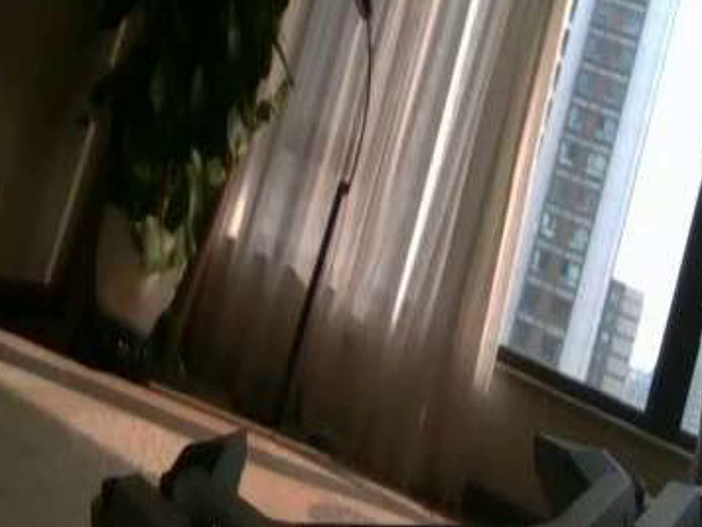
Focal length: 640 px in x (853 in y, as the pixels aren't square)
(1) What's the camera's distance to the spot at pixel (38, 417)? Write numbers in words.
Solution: One hundred fifty-eight centimetres.
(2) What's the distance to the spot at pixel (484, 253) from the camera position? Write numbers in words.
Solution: Two hundred sixty-three centimetres.
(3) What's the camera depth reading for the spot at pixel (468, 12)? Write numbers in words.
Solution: Two hundred seventy-eight centimetres.
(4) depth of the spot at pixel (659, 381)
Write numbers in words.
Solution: Two hundred sixty-nine centimetres.
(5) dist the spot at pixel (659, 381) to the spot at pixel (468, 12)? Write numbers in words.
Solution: One hundred forty-four centimetres.
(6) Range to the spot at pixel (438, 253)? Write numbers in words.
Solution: Two hundred sixty-eight centimetres.
